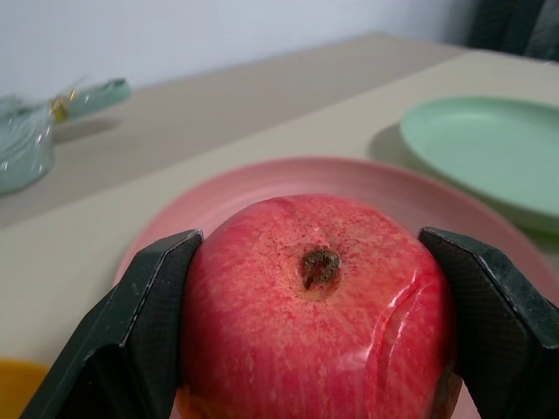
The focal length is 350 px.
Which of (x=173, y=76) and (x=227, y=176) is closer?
(x=227, y=176)

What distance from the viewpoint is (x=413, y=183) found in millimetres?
226

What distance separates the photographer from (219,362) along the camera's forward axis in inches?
2.60

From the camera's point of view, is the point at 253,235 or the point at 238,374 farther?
the point at 253,235

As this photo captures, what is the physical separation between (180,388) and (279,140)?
278 mm

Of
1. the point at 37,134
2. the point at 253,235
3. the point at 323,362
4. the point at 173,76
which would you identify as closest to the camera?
the point at 323,362

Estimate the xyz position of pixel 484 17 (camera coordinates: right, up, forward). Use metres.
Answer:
(0.546, 0.517, 0.905)

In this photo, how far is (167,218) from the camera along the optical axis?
0.655 ft

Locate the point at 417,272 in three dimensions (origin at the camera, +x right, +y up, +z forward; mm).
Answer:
(30, -13, 74)

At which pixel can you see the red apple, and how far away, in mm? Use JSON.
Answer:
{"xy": [316, 305], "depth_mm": 70}

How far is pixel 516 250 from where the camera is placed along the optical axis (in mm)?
175

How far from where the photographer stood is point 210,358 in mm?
67

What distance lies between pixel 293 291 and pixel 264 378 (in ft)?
0.061

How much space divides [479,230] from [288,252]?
0.510 ft

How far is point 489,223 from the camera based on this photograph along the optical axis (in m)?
0.191

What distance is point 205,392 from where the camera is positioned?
0.219ft

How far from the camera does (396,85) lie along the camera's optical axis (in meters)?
0.458
